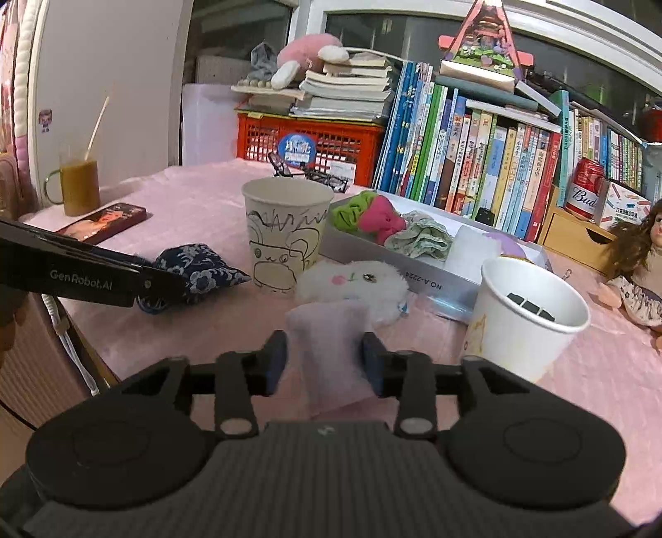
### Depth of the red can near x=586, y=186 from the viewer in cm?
The depth is 40.1cm.

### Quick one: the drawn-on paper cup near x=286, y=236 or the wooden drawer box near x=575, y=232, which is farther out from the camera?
The wooden drawer box, by depth.

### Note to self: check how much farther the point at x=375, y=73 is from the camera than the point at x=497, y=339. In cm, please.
Depth difference is 40.2cm.

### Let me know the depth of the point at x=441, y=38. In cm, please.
The camera is 53.5cm from the point at x=441, y=38.

